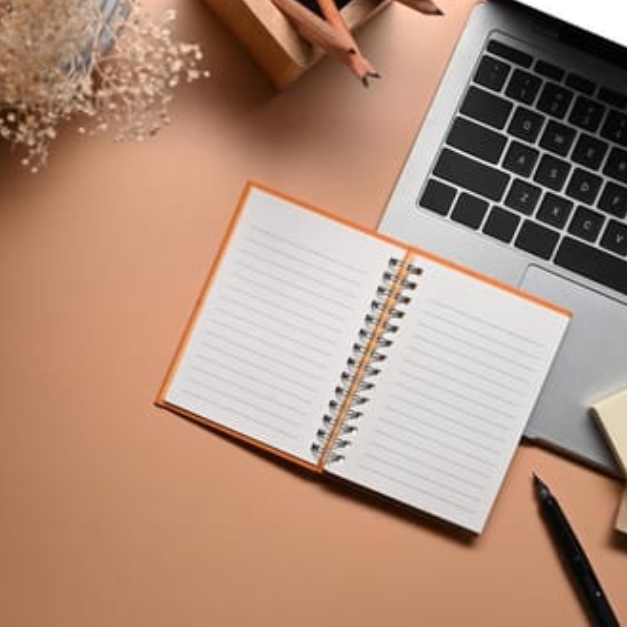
Q1. How broad is the lined notebook page seen at x=452, y=395 in cm? Number only.
A1. 9.2

Q2. Depth reading at the laptop trackpad in cm? Number only.
A2. 89.0

Q3. Quick question, how long is the spiral binding of notebook seen at x=364, y=361 in cm? Number only.
A3. 12.7

